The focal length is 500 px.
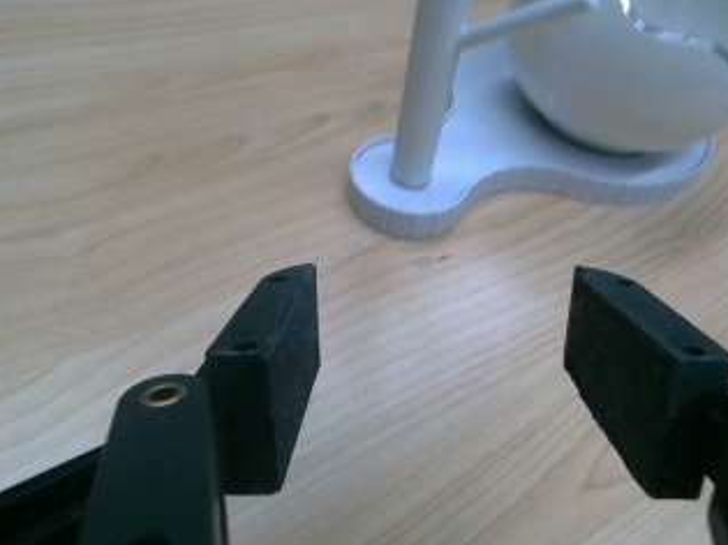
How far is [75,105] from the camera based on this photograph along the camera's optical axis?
0.272 meters

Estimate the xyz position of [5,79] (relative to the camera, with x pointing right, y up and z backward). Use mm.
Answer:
(-185, 100, -271)

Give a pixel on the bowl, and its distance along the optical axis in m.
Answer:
(632, 68), 0.241 m

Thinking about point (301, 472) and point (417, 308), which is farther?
point (417, 308)

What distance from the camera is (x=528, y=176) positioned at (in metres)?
0.311

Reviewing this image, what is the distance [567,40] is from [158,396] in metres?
0.257

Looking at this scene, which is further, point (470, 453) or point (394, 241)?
point (394, 241)

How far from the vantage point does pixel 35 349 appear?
0.583 ft

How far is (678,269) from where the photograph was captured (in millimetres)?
295

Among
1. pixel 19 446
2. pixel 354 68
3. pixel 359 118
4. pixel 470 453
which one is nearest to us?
pixel 19 446

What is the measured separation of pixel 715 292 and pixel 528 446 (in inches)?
7.01

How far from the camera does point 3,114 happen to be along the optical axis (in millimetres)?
253

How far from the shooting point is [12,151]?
0.780 ft

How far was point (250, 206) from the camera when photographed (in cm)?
25.4

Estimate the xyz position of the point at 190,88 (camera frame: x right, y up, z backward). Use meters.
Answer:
(-0.105, 0.111, -0.311)

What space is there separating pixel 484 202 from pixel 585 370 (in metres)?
0.223

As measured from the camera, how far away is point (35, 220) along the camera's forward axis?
0.703 feet

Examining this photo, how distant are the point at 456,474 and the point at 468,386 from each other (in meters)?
0.040

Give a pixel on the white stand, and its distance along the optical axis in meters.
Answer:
(449, 188), 0.277 meters
